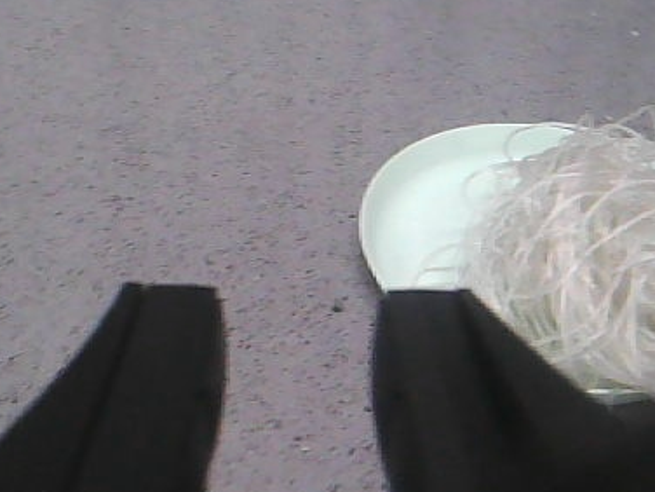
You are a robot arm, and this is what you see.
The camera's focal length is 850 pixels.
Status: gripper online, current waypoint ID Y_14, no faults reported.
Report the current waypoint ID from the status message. The current waypoint ID is Y_14.
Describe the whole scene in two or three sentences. A pale plate holding a tangled heap of thin, translucent, noodle-like strands sits at the right on a greyish-purple speckled surface. Two dark, blurry gripper fingers reach in from the bottom edge. The left side of the surface is mostly bare.
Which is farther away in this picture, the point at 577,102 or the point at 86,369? The point at 577,102
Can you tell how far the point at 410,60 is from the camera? 57.4 centimeters
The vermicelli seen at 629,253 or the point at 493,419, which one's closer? The point at 493,419
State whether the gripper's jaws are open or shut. Open
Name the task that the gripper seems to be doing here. Possibly handling thin, translucent strands
